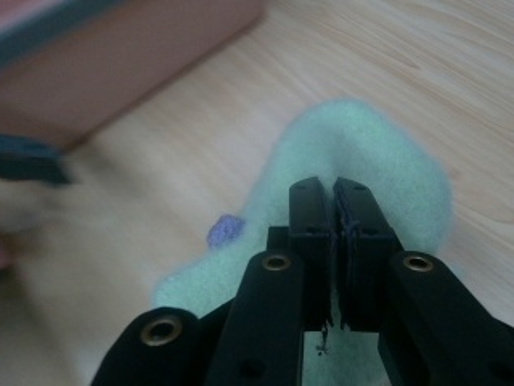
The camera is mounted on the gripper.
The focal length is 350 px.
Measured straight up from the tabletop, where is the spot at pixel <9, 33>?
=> Roughly 0.086 m
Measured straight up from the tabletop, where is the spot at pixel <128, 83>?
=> Roughly 0.021 m
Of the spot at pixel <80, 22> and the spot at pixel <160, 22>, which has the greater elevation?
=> The spot at pixel <80, 22>
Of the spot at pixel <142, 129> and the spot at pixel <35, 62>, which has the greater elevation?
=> The spot at pixel <35, 62>
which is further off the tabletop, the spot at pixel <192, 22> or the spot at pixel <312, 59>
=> The spot at pixel <192, 22>
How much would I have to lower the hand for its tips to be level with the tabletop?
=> Roughly 0.090 m
